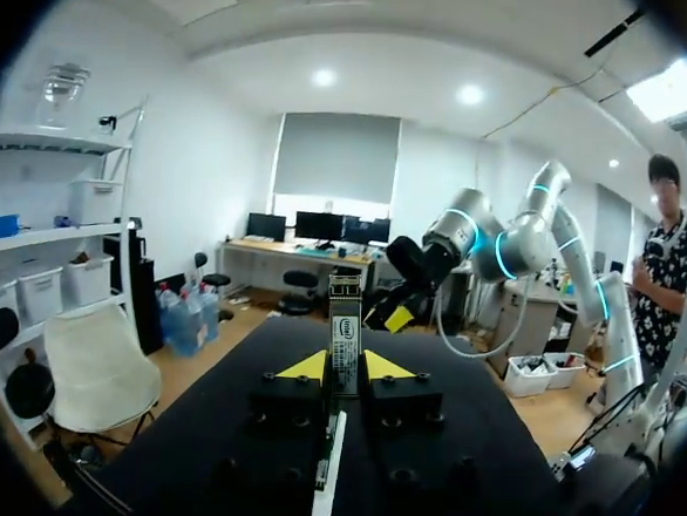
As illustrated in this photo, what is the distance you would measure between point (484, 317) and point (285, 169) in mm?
3129

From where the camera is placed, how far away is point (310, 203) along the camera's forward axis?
3.286 metres

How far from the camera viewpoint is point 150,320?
141.5cm

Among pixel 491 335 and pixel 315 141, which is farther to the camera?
pixel 315 141

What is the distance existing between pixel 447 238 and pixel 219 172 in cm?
281.1

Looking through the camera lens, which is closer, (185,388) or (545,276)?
(185,388)

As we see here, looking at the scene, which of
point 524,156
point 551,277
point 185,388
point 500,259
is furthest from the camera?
point 524,156

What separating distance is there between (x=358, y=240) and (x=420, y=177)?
3.804ft

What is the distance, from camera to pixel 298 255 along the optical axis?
101.78 inches

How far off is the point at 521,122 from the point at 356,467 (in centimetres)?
329.2

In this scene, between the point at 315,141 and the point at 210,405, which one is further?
the point at 315,141

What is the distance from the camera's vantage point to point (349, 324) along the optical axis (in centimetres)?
12.0

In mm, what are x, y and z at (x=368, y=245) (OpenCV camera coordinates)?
(305, -149, 2982)

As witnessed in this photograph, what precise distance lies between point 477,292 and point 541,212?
246.0 centimetres

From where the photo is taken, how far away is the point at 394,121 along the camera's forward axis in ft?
9.443

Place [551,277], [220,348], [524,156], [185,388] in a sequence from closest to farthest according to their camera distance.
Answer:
[185,388] < [220,348] < [551,277] < [524,156]

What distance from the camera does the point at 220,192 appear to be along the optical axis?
8.534 feet

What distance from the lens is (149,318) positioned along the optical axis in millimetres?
1403

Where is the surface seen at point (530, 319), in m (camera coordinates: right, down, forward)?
(1.519, 0.497, 1.536)

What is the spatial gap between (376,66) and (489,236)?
218.7 cm

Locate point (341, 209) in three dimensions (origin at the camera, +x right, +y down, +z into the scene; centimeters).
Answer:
(-2.3, -63.7, 318.8)

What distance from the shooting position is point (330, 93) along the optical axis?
2.413 m

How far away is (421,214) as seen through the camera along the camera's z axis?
2991 millimetres
